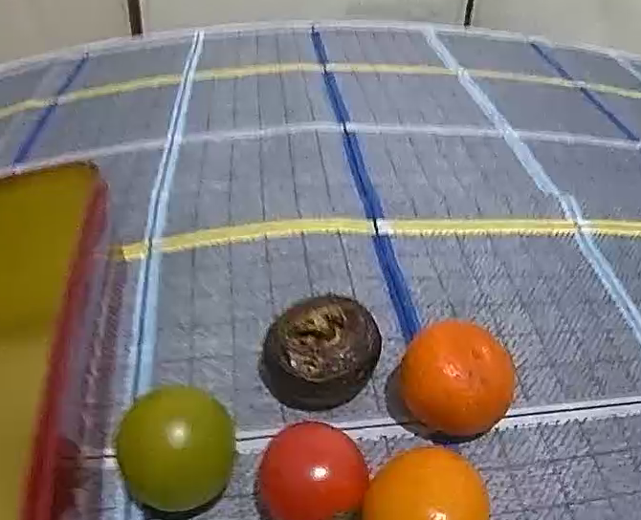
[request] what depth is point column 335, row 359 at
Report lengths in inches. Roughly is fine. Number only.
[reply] 7
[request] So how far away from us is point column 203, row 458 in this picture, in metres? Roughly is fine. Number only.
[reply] 0.15
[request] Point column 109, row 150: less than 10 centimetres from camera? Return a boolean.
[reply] false
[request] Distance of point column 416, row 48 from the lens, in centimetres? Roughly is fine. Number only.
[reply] 49
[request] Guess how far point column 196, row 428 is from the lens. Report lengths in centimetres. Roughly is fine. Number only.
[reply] 15
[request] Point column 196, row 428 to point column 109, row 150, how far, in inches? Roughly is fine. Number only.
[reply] 10
